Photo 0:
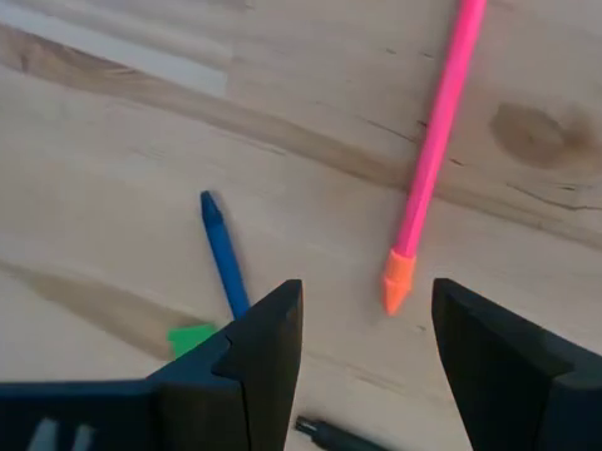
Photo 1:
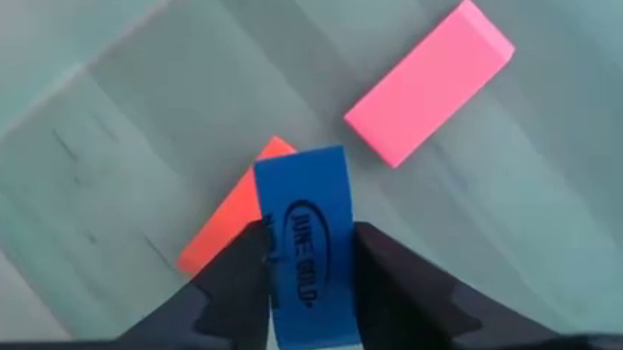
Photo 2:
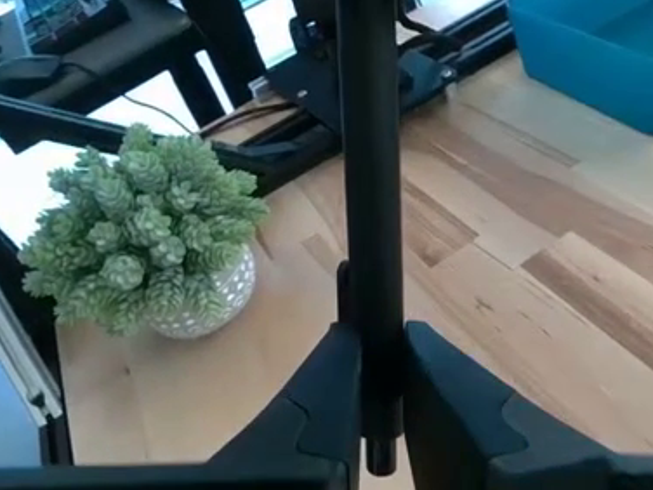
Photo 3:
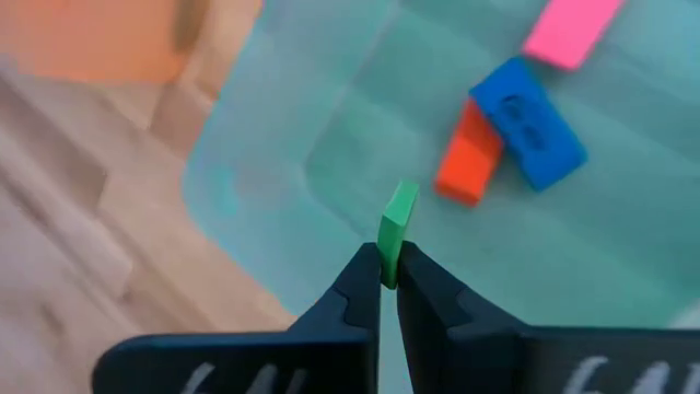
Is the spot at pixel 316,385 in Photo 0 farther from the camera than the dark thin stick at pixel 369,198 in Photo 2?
yep
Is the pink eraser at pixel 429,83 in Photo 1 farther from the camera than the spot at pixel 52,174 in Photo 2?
nope
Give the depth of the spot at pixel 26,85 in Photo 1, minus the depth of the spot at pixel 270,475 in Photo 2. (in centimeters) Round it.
10 centimeters
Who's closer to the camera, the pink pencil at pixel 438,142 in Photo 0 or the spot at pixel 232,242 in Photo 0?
the pink pencil at pixel 438,142 in Photo 0
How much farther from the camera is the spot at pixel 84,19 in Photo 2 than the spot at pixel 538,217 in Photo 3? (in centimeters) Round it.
67 centimeters
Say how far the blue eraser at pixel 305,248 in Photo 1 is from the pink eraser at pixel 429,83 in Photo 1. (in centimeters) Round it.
6 centimeters
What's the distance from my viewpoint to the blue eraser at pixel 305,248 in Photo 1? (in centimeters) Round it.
10 centimeters
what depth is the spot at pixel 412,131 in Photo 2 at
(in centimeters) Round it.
52 centimeters
